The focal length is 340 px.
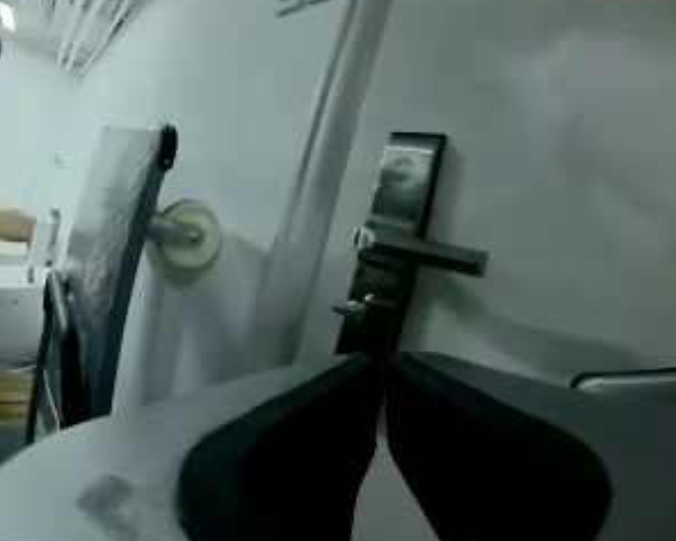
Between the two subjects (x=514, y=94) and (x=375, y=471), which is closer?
(x=514, y=94)

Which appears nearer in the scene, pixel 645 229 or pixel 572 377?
pixel 645 229

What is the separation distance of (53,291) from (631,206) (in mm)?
1027

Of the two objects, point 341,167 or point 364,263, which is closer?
point 364,263

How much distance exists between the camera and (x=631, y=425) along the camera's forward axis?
0.175 ft

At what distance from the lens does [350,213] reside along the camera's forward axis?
0.41 meters

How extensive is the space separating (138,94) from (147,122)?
362mm

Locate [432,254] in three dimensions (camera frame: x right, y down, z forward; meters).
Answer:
(0.075, -0.011, 0.268)

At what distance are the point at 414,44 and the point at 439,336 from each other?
1.135 feet

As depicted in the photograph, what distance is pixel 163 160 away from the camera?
0.48 metres

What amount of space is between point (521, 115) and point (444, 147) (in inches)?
3.43

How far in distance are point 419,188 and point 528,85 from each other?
155 mm

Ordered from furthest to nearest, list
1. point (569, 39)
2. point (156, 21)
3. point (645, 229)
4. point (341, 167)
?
point (156, 21), point (341, 167), point (569, 39), point (645, 229)

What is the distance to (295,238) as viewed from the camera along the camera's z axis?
48.6cm

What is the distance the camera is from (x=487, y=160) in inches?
12.01

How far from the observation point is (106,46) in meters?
2.85

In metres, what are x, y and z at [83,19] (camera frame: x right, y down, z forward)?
(-2.588, -2.260, 2.398)

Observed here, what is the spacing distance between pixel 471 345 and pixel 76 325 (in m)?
0.71

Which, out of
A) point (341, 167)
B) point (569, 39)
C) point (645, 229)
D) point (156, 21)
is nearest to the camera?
point (645, 229)

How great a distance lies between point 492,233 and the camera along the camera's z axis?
30.3 cm

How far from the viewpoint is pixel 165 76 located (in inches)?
43.20

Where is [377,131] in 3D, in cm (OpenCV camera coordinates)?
(4.7, -16.7, 39.0)

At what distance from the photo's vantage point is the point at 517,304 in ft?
0.94
